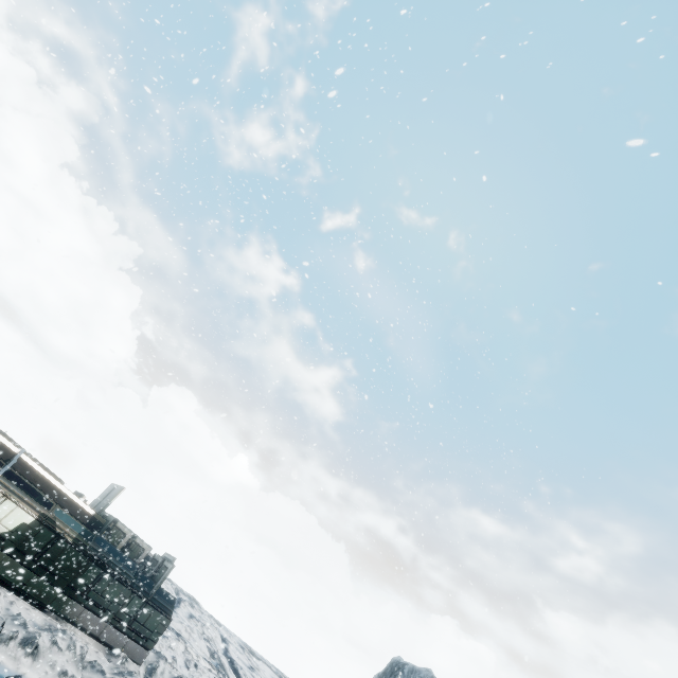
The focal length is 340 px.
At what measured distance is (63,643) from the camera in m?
16.5

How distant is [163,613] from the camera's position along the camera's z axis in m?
22.5

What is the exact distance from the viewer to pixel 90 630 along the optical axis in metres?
19.8

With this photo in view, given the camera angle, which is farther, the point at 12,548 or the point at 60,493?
the point at 60,493

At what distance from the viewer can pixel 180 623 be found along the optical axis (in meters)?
35.9

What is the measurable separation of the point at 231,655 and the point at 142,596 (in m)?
28.9

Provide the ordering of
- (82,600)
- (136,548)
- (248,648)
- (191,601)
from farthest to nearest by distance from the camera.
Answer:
(248,648) > (191,601) > (136,548) > (82,600)

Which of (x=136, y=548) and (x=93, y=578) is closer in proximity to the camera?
(x=93, y=578)

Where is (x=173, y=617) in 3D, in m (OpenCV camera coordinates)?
(-17.59, 29.51, 35.97)

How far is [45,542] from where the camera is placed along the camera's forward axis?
19078 millimetres

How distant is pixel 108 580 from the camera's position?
20.8m

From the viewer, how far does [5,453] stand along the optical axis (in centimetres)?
2034

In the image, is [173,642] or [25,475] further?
[173,642]

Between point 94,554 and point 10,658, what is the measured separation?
20.4ft

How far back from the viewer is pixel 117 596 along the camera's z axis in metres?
20.9

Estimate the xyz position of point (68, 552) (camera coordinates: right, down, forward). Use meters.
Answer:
(-15.73, 12.41, 19.70)

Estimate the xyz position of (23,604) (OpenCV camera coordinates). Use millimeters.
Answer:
(-16458, 13858, 17703)

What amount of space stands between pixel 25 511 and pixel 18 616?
16.9ft

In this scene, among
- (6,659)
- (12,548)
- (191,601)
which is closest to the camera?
(6,659)

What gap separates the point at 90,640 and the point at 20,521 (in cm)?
839

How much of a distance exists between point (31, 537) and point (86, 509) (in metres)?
4.37

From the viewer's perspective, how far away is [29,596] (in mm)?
18266

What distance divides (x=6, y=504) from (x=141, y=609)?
34.4 feet
